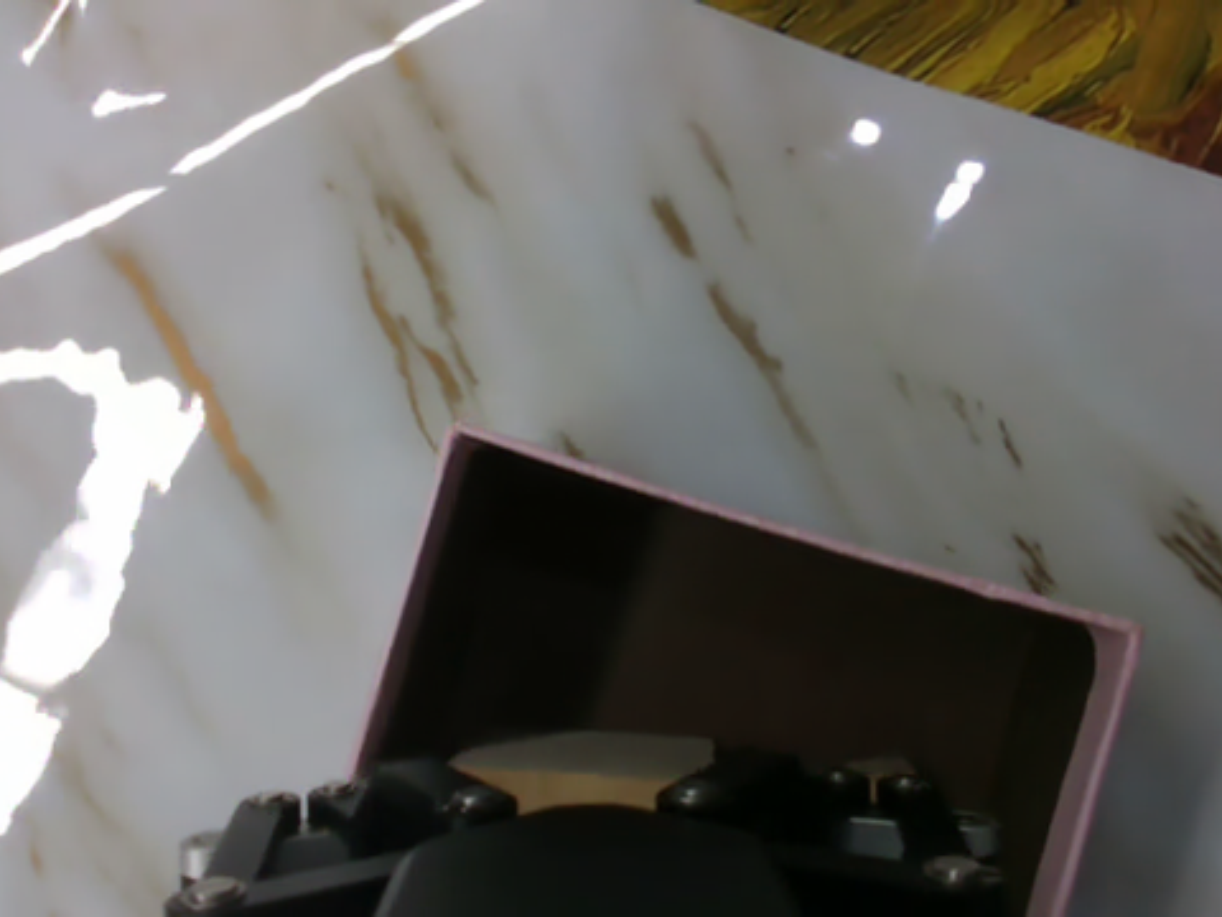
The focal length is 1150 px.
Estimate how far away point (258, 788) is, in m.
0.313
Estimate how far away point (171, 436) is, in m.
0.321
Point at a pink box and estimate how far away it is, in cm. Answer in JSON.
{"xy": [625, 610], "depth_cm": 30.5}
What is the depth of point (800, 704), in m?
0.300
